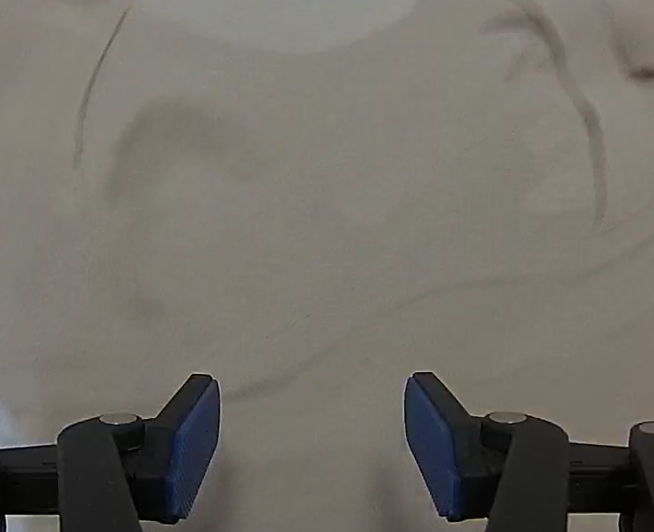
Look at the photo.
What depth does the camera see the spot at x=587, y=381 at (millimetres)? Answer in JSON.
Answer:
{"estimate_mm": 250}
What's the depth to the spot at x=589, y=288 (millimetres)? Answer in JSON.
Answer:
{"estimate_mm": 266}
In terms of distance to the camera, which is greater: the spot at x=630, y=284 or the spot at x=55, y=161? Answer in JSON.
Answer:
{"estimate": "spot at x=630, y=284"}
Tell me how far into the scene the spot at x=200, y=16 sits, measured from the camera. Measure in millimetres. Answer in JSON.
Answer:
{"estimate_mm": 290}
So how far is the spot at x=195, y=270 from the spot at x=55, y=161 (millimetres)? Answer in JSON.
Answer:
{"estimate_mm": 65}
If you stretched a string from the spot at x=630, y=284 straight to the spot at x=200, y=16, how long would it be (millimetres)? Answer in JSON.
Answer:
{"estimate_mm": 222}
